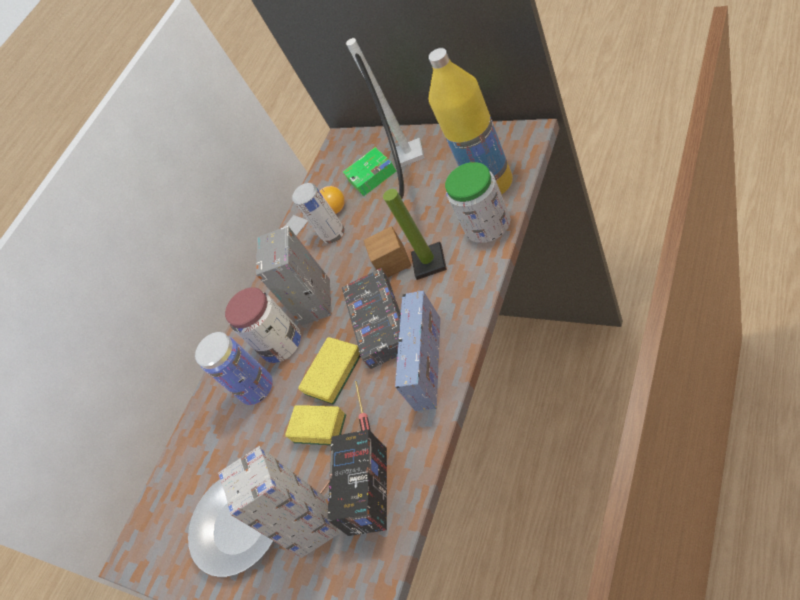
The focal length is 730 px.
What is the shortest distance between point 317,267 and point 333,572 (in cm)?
56.2

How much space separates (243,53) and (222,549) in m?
3.15

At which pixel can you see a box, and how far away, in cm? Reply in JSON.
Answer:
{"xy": [358, 483], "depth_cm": 107.1}

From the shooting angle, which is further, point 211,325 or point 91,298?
point 211,325

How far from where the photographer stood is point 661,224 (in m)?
2.19

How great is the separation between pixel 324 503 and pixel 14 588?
1769mm

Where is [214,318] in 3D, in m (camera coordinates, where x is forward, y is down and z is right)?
(1.676, 0.043, -0.428)

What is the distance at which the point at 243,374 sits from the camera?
1.26 metres

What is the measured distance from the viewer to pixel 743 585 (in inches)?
62.41

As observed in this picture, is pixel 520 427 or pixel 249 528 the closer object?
pixel 249 528

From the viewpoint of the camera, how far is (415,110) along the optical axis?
158.3 centimetres

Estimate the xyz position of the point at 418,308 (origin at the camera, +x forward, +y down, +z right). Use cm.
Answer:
(119.6, 1.4, 3.0)

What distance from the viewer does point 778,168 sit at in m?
2.15

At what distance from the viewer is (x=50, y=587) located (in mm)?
2303

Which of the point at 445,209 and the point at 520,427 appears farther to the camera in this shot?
the point at 520,427

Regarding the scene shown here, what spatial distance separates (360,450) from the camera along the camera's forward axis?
110.2 centimetres

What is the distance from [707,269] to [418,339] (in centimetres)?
48.6

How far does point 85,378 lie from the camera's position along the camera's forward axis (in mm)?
1390
